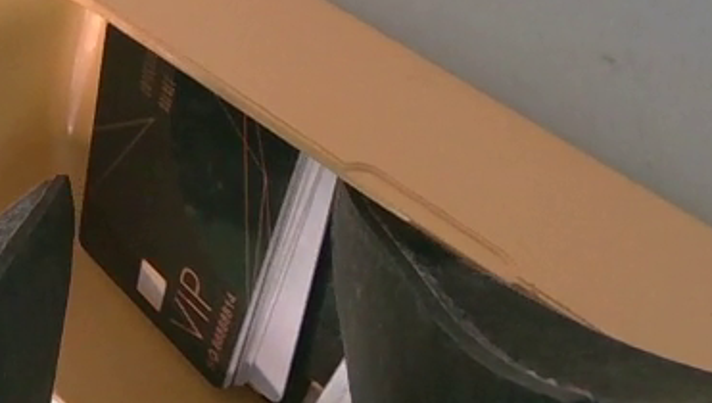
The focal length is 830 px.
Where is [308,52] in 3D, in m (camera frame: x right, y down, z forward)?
(-0.008, -0.024, 0.134)

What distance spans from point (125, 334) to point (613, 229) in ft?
0.371

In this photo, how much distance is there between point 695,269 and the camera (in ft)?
0.431

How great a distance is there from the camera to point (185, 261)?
17.8 centimetres

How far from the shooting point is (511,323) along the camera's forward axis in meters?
0.091

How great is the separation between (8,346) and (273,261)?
69 millimetres

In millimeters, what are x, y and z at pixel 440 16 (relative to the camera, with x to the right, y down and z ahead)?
(14, -32, 144)

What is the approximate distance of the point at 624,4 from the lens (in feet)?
0.428

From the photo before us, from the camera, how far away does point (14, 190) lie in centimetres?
18.4

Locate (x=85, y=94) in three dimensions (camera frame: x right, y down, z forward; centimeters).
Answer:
(-5.9, -2.3, 17.4)

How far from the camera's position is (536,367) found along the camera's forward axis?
0.078 meters

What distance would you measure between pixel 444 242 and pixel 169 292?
0.290 feet

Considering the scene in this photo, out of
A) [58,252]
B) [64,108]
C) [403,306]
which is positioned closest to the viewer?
[403,306]

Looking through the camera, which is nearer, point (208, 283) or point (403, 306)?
point (403, 306)

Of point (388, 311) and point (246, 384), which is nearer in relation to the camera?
point (388, 311)

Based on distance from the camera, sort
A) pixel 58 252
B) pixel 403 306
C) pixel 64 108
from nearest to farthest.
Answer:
pixel 403 306
pixel 58 252
pixel 64 108

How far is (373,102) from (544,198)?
2.9cm

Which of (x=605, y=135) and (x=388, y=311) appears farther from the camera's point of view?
(x=605, y=135)

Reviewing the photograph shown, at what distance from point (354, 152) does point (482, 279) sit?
2.7 cm

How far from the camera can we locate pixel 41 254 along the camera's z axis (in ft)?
0.385

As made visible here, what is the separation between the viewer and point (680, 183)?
0.464ft

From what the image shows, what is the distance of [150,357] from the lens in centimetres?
19.2

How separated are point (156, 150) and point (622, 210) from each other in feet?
0.289
